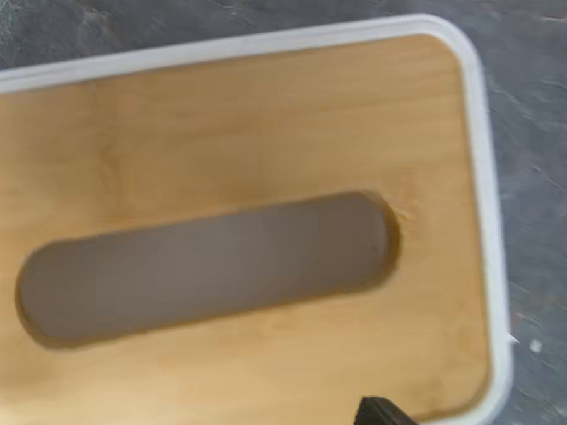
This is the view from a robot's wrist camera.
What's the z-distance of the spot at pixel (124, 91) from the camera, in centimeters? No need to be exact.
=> 12
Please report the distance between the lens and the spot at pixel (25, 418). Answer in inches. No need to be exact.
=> 4
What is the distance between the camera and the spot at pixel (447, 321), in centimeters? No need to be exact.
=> 16
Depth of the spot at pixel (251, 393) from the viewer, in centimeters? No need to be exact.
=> 13
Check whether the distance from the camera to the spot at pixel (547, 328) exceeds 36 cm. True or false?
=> False
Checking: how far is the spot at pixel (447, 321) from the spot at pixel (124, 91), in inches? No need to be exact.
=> 5
